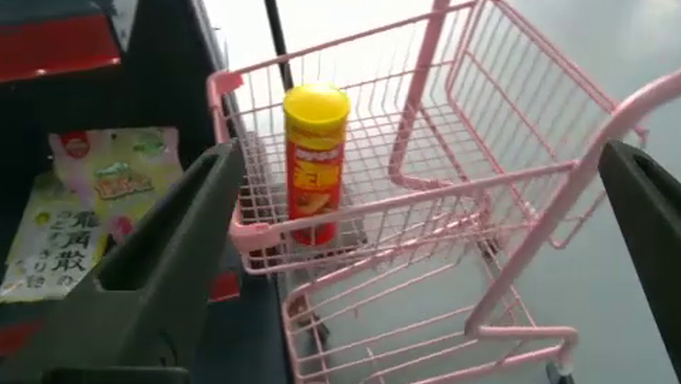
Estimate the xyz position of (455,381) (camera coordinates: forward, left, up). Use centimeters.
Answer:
(95.6, -23.4, -38.4)

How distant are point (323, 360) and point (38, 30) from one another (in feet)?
2.662

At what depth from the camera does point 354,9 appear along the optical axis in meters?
2.273

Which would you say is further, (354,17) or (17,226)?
(354,17)

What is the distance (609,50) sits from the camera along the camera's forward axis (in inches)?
78.64

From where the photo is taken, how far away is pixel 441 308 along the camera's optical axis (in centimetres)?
117.3

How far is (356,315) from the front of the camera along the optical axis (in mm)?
1170

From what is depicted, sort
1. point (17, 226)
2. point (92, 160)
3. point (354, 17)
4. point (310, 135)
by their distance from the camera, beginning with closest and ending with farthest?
point (310, 135), point (92, 160), point (17, 226), point (354, 17)

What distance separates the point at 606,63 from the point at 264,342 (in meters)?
1.831

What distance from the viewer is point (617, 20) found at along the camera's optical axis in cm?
213.3

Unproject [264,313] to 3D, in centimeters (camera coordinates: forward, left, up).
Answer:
(108.3, 16.7, -26.9)

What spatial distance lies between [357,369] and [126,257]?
3.477 ft

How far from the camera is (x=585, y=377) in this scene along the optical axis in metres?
1.053

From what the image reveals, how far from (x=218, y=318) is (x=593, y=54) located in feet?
6.189

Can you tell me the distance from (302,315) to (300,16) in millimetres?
1641

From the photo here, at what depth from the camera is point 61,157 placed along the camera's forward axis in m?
0.666

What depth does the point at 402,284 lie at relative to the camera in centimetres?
121.6

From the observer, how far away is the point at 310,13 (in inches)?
89.67

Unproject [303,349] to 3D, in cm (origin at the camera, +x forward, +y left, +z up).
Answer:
(110.2, 8.0, -35.6)

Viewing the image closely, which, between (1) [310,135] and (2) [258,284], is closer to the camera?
(1) [310,135]

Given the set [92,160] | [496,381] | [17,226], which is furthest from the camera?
[496,381]

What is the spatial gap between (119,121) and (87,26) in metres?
0.426

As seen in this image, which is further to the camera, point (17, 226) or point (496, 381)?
point (496, 381)
